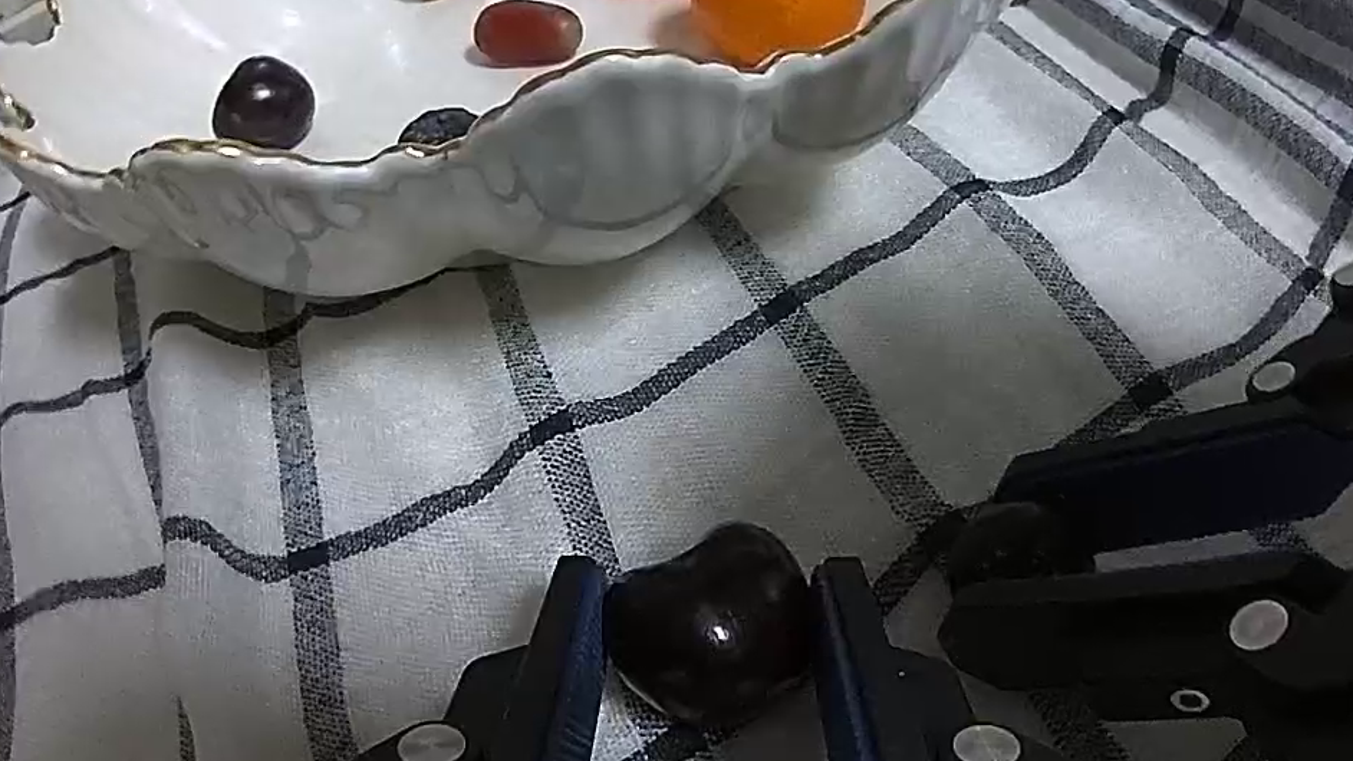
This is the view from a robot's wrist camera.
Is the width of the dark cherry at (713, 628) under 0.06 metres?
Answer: Yep
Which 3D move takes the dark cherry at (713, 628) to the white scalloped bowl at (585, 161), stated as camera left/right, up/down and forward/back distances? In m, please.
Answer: 0.018 left, then 0.063 up, then 0.014 forward
